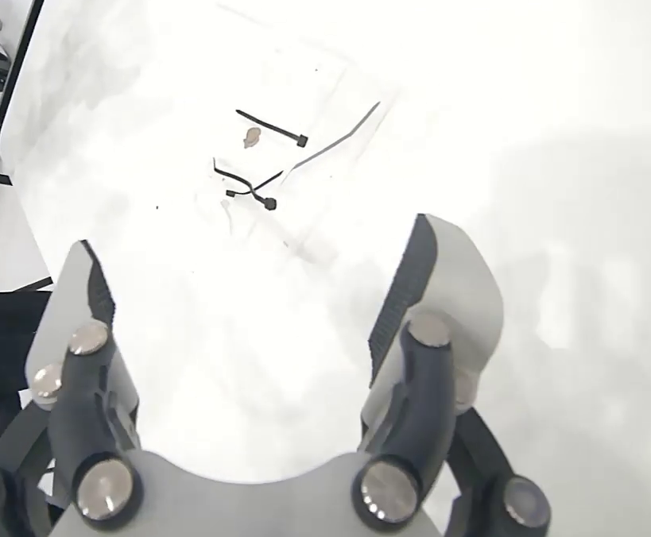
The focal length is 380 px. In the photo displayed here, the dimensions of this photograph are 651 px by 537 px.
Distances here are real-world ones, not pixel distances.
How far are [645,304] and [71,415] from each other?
167 millimetres

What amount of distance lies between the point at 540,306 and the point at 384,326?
0.080m

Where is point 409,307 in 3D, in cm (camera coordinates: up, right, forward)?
(-0.9, 1.8, 9.4)

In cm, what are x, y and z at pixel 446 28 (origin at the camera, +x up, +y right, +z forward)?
(10.4, 5.4, 16.3)

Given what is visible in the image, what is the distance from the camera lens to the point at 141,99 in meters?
0.269

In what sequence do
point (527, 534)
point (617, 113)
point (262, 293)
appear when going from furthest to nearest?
point (262, 293)
point (617, 113)
point (527, 534)

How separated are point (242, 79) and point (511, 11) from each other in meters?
0.145

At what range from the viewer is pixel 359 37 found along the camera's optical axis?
182mm

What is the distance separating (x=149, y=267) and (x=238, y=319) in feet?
0.295

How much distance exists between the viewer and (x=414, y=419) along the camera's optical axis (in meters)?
0.076

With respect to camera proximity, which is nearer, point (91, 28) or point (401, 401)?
point (401, 401)

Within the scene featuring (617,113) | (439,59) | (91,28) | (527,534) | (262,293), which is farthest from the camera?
(91,28)

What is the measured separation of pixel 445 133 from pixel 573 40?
56 millimetres

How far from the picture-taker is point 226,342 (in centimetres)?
23.0

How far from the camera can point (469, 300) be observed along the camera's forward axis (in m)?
0.090

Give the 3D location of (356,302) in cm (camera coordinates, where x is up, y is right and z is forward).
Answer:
(-1.7, 1.3, 18.9)

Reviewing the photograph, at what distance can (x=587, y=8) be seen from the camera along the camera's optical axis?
0.454 ft

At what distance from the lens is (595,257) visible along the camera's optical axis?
5.69 inches

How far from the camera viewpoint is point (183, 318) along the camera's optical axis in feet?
0.814

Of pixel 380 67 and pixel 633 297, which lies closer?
pixel 633 297

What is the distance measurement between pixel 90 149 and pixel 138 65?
91 mm

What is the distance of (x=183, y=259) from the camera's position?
0.811ft

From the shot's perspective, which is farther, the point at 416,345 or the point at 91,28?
the point at 91,28
